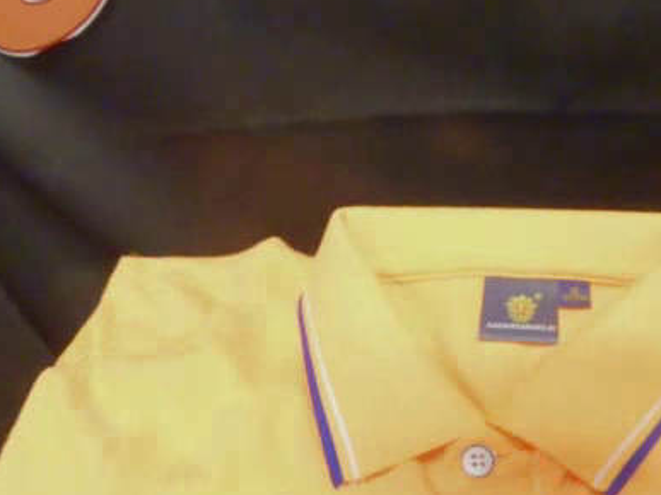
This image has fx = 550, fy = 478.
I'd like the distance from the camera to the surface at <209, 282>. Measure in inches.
9.7in

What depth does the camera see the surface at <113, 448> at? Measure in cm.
18.2cm

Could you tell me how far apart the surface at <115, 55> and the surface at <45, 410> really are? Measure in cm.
47.7cm

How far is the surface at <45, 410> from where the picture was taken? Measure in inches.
8.0in

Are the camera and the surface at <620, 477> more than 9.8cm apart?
yep

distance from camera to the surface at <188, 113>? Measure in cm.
56.8cm

